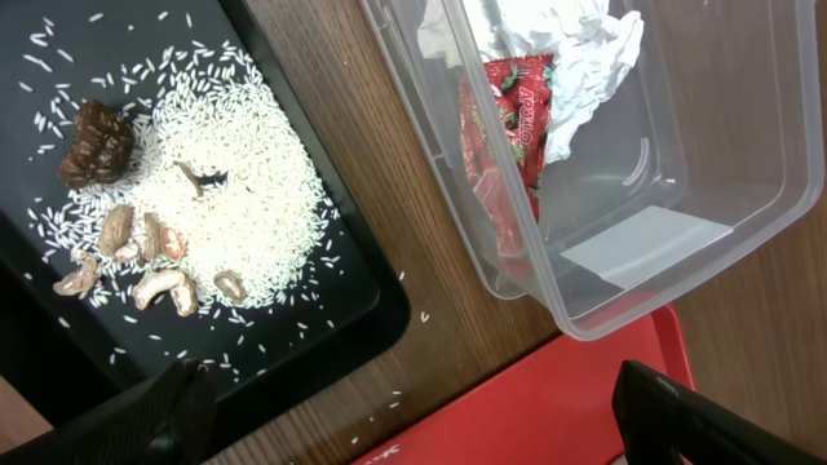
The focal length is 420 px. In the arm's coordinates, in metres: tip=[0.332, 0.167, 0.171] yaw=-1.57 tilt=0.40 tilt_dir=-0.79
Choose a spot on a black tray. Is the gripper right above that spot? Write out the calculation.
Black tray: at (363, 301)
Spot straight below the gripper: (331, 237)
Gap right in the image ≈ 0.021 m
Gap up in the image ≈ -0.045 m
Image right, in the arm's axes = (cos(yaw), sin(yaw)) = (cos(-1.57), sin(-1.57)) = (0.001, -1.000)
Image up, in the arm's axes = (-sin(yaw), cos(yaw)) = (1.000, 0.001)
Move = gap right × image right + gap up × image up = 0.021 × (0.001, -1.000) + (-0.045) × (1.000, 0.001) = (-0.045, -0.021) m
New position = tip + move = (0.332, 0.167) + (-0.045, -0.021) = (0.287, 0.146) m
Length of the move = √((-0.045)² + (-0.021)²) = 0.050 m
Lined up (within 0.02 m)? 0.050 ≥ 0.02, so no
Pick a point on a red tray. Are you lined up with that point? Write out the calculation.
Red tray: at (535, 417)
Spot straight below the gripper: (331, 237)
Gap right in the image ≈ 0.163 m
Gap up in the image ≈ -0.160 m
Image right, in the arm's axes = (cos(yaw), sin(yaw)) = (cos(-1.57), sin(-1.57)) = (0.001, -1.000)
Image up, in the arm's axes = (-sin(yaw), cos(yaw)) = (1.000, 0.001)
Move = gap right × image right + gap up × image up = 0.163 × (0.001, -1.000) + (-0.160) × (1.000, 0.001) = (-0.160, -0.163) m
New position = tip + move = (0.332, 0.167) + (-0.160, -0.163) = (0.172, 0.004) m
Length of the move = √((-0.160)² + (-0.163)²) = 0.228 m
Lined up (within 0.02 m)? 0.228 ≥ 0.02, so no
